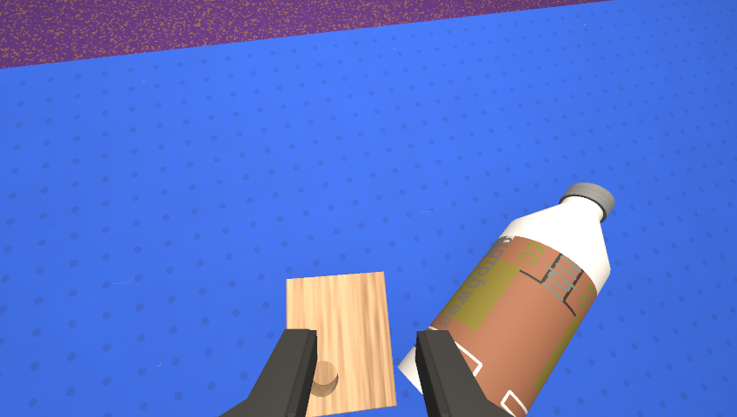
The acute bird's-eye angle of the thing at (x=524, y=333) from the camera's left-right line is 47°.
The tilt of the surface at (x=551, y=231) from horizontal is 36°.
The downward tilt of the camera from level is 72°.
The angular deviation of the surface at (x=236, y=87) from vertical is 90°.
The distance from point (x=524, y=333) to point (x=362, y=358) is 9cm.
